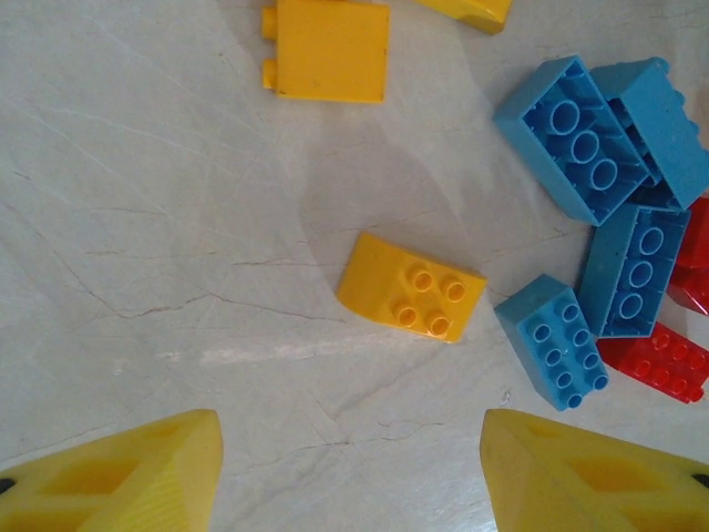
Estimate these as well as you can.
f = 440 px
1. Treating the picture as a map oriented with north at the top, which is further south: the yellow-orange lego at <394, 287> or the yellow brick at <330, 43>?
the yellow-orange lego
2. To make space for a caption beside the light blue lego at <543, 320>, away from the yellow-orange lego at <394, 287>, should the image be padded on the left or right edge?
right
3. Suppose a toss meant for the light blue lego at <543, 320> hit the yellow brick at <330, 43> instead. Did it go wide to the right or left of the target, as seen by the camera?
left
